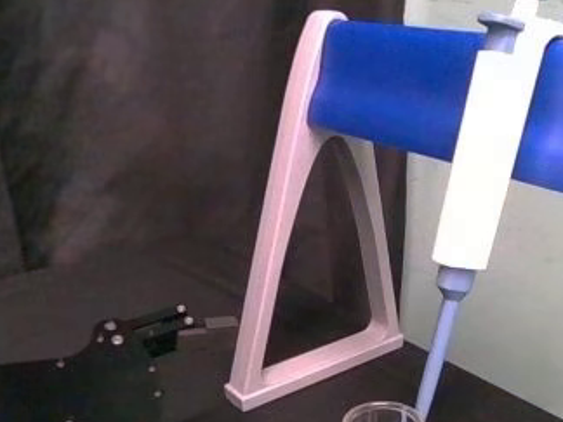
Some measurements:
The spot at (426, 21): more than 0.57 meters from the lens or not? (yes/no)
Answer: Yes.
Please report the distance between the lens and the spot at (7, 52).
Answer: 66.6 centimeters.
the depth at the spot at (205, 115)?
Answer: 79.2 centimeters.
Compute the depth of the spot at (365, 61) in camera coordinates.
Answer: 41.8 centimeters.
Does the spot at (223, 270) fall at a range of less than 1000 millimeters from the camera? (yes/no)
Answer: Yes.
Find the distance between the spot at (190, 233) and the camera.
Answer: 82.3 centimeters.
